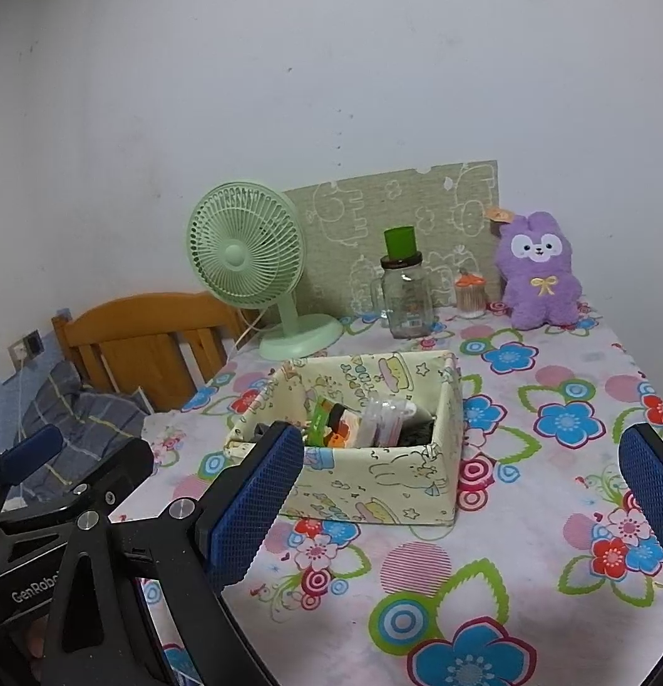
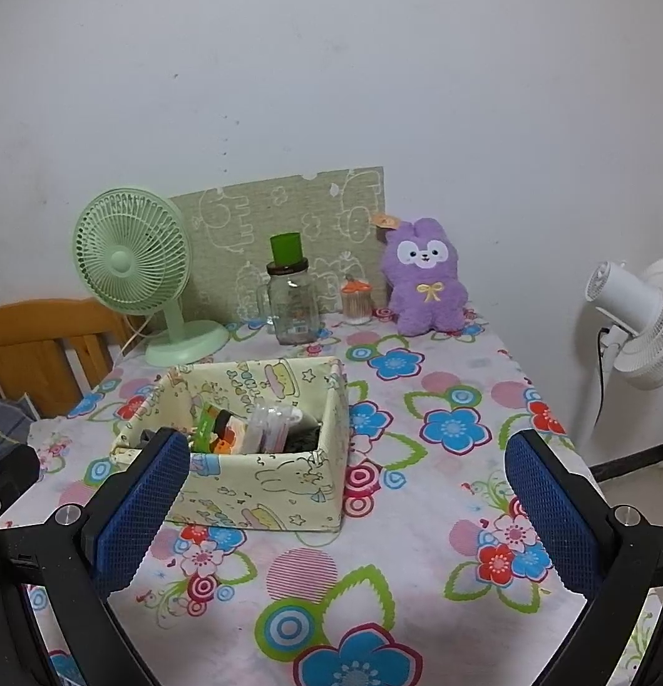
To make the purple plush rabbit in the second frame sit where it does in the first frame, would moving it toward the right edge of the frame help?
yes
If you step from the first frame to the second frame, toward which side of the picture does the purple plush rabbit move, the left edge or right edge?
left edge
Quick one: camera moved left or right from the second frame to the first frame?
left
